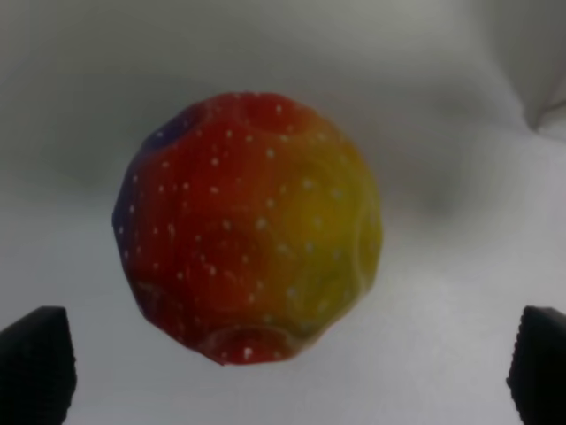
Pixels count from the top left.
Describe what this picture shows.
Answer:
A round, dimpled red, orange and yellow ball with small pale dots sits on a plain pale surface, with dark gripper tips at the lower corners.
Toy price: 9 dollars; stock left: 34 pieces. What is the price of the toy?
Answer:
9 dollars
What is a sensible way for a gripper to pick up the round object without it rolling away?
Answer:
Grip it gently from both sides
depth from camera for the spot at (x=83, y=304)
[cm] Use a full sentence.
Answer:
The photo places the spot at (x=83, y=304) at a depth of 16.8 cm.
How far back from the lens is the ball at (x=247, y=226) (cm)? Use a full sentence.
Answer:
Seen from the camera, the ball at (x=247, y=226) lies at a depth of 10.5 cm.
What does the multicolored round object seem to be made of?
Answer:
Rubber or soft plastic
